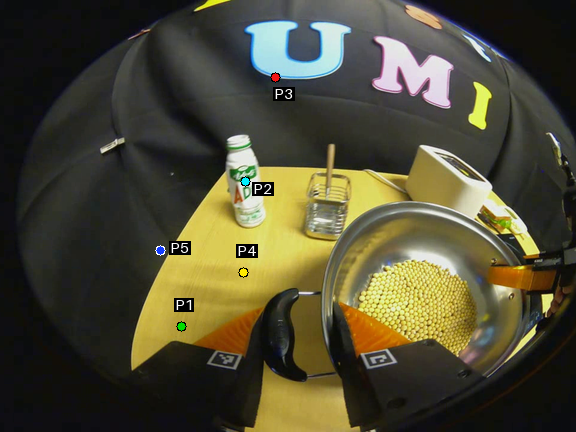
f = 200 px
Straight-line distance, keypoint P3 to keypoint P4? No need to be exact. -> ~619 millimeters
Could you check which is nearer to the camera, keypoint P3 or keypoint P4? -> Keypoint P4
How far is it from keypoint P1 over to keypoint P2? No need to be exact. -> ~282 millimeters
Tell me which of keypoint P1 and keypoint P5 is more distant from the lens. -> Keypoint P5
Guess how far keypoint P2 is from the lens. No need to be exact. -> ~316 millimeters
